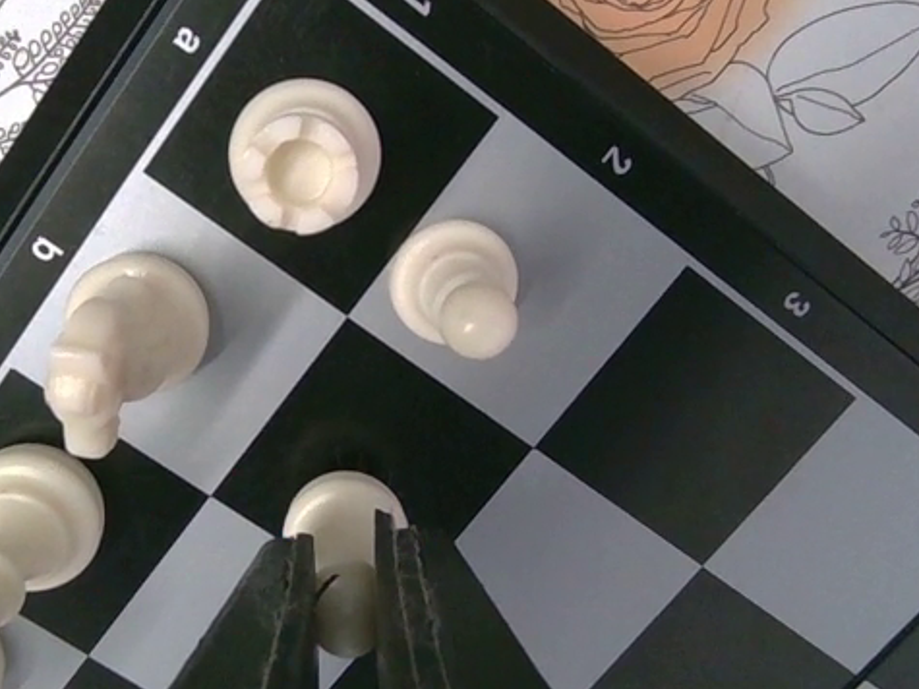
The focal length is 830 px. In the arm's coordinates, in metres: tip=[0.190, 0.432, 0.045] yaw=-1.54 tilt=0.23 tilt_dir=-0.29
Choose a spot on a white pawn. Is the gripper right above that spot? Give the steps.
White pawn: at (451, 264)
Going straight down, the gripper lands at: (360, 581)
Offset right in the picture ~ 0.012 m
Offset up in the picture ~ 0.035 m
Picture right, in the arm's axes = (cos(yaw), sin(yaw)) = (cos(-1.54), sin(-1.54)) = (0.031, -1.000)
Picture up, in the arm's axes = (-sin(yaw), cos(yaw)) = (1.000, 0.031)
Move = offset right * picture right + offset up * picture up = 0.012 * (0.031, -1.000) + 0.035 * (1.000, 0.031) = (0.035, -0.011) m
Target = tip + move = (0.190, 0.432) + (0.035, -0.011) = (0.225, 0.421) m
Length of the move = sqrt(0.035**2 + (-0.011)**2) = 0.037 m
Lined up (within 0.02 m)? 0.037 >= 0.02, so no
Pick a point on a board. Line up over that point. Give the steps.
Board: at (800, 544)
Going straight down, the gripper lands at: (360, 581)
Offset right in the picture ~ 0.064 m
Offset up in the picture ~ -0.009 m, ignoring height (the point only appears above the landing spot because of the viewpoint)
Picture right, in the arm's axes = (cos(yaw), sin(yaw)) = (cos(-1.54), sin(-1.54)) = (0.031, -1.000)
Picture up, in the arm's axes = (-sin(yaw), cos(yaw)) = (1.000, 0.031)
Move = offset right * picture right + offset up * picture up = 0.064 * (0.031, -1.000) + (-0.009) * (1.000, 0.031) = (-0.007, -0.064) m
Target = tip + move = (0.190, 0.432) + (-0.007, -0.064) = (0.183, 0.368) m
Length of the move = sqrt((-0.007)**2 + (-0.064)**2) = 0.064 m
Lined up before the move (within 0.02 m)? 0.064 >= 0.02, so no
